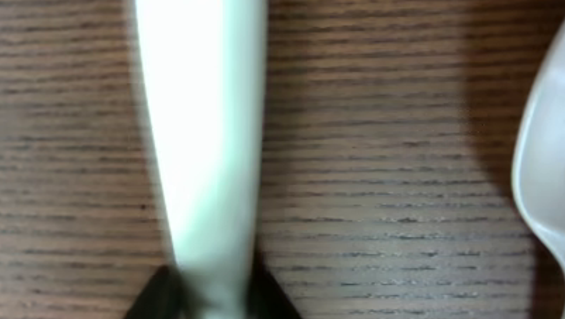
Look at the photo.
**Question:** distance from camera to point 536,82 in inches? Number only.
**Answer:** 3.3

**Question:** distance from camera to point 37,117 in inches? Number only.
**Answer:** 3.2

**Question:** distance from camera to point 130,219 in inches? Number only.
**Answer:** 3.5

